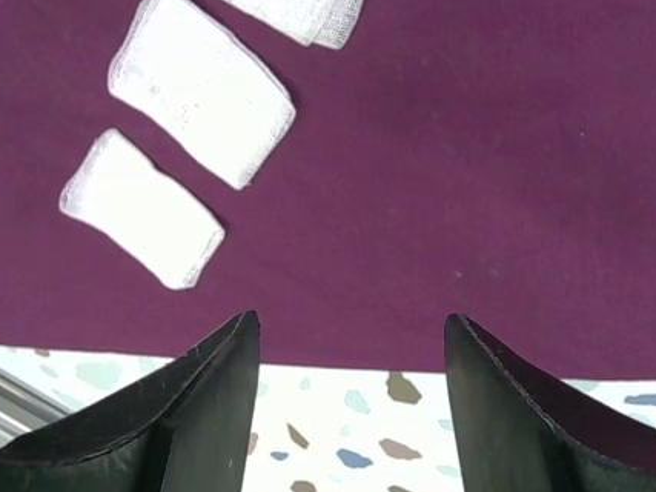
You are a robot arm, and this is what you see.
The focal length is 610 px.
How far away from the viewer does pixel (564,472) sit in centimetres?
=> About 6.5 cm.
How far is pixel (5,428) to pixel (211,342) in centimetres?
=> My estimate is 34.1 cm.
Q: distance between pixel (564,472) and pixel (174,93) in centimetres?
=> Roughly 20.5 cm in a straight line.
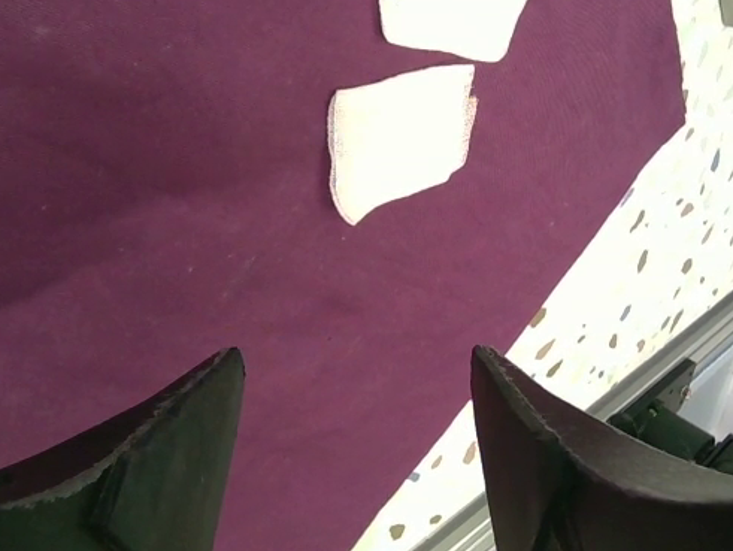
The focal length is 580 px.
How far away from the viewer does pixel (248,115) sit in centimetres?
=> About 18.2 cm.
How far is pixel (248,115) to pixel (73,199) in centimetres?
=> My estimate is 5.6 cm.
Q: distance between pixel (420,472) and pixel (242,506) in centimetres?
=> Roughly 12.9 cm in a straight line.
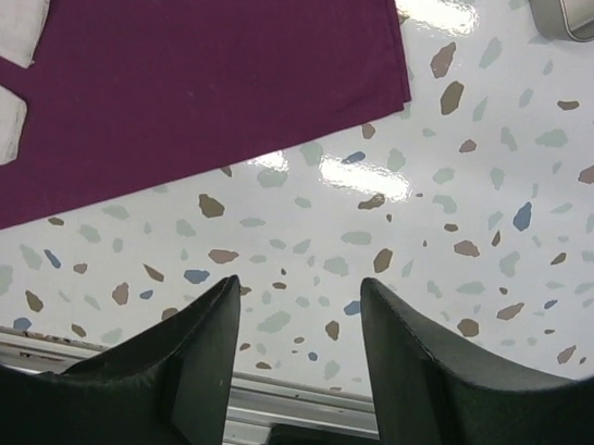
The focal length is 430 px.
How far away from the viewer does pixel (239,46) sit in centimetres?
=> About 24.8 cm.
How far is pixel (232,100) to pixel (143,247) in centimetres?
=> My estimate is 12.3 cm.
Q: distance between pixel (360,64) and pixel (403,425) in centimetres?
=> Roughly 21.3 cm in a straight line.
